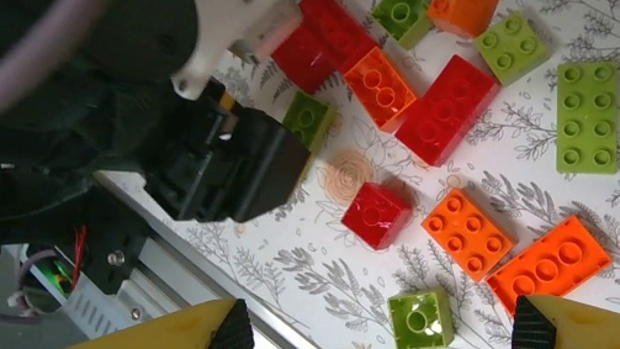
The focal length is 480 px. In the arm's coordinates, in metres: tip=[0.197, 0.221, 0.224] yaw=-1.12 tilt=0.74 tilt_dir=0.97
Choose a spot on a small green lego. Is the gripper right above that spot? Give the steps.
Small green lego: pixel (422, 320)
Where the gripper would land: (526, 255)
Error right in the picture ≈ -0.061 m
Error up in the picture ≈ -0.037 m
Picture right, in the arm's axes = (cos(yaw), sin(yaw)) = (cos(-1.12), sin(-1.12)) = (0.436, -0.900)
Picture up, in the arm's axes = (-sin(yaw), cos(yaw)) = (0.900, 0.436)
Move = error right · picture right + error up · picture up = -0.061 · (0.436, -0.900) + (-0.037) · (0.900, 0.436) = (-0.060, 0.039) m
Target = tip + move = (0.197, 0.221) + (-0.060, 0.039) = (0.137, 0.260) m
Distance to move = √((-0.060)² + 0.039²) = 0.072 m
Lined up (within 0.02 m)? 0.072 ≥ 0.02, so no
